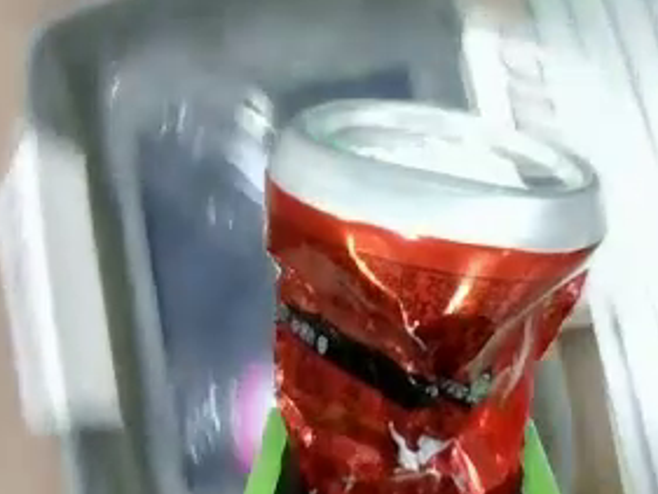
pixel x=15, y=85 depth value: 53 cm.
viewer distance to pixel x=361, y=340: 12 cm.
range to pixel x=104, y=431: 39 cm.
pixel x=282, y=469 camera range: 13 cm.
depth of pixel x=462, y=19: 38 cm.
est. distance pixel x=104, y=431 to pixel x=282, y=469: 28 cm.
